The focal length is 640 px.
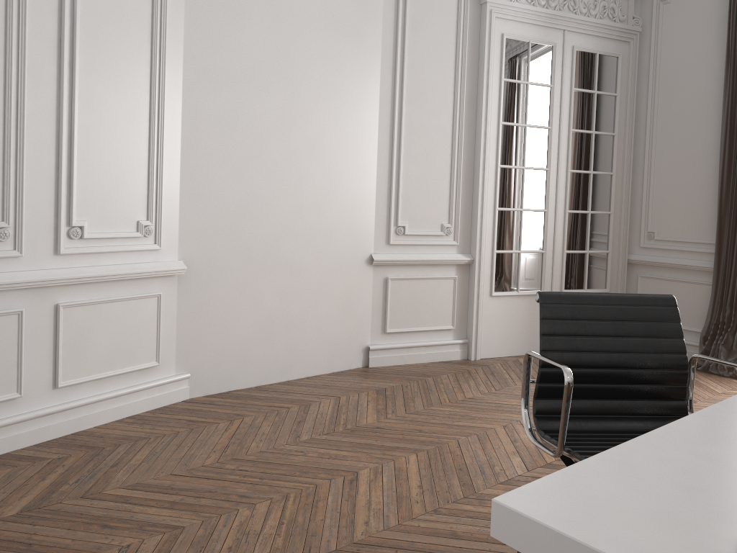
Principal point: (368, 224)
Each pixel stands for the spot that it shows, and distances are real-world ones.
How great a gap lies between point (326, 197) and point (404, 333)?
121 centimetres

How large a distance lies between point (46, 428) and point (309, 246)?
1.85 meters

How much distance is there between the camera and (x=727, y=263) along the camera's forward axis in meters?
4.88

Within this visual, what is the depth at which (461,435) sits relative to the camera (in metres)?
3.31

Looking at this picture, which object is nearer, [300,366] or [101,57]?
[101,57]

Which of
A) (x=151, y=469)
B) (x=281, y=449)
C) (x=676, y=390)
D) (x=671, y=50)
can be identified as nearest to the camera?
(x=676, y=390)

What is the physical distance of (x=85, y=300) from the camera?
3.17m

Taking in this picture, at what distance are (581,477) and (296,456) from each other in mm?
2115

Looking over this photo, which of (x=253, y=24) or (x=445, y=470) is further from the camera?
(x=253, y=24)

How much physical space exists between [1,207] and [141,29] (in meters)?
1.18

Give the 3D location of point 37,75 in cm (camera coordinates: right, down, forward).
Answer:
(-152, -69, 292)

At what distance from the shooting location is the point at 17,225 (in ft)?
9.44

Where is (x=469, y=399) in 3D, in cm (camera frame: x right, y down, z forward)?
(62, 107, 392)

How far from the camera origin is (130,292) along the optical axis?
339cm

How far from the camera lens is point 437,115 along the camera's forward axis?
4751 mm

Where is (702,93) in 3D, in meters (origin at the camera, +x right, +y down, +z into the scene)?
(2.69, -1.06, 5.13)

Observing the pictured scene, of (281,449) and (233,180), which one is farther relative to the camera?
(233,180)

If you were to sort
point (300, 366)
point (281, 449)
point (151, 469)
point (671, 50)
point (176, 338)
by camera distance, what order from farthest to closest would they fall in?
point (671, 50), point (300, 366), point (176, 338), point (281, 449), point (151, 469)

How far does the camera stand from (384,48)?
14.9 feet

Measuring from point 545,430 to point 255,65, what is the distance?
2802 millimetres

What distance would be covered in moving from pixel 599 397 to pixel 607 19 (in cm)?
415

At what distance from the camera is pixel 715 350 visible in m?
4.85

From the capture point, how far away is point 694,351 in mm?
5143
